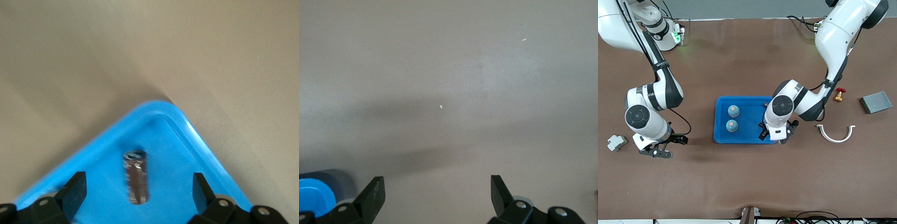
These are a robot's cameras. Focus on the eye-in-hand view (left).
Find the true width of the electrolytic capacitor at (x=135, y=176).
roughly 25 millimetres
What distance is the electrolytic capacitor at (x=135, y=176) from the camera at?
The depth is 208 millimetres.
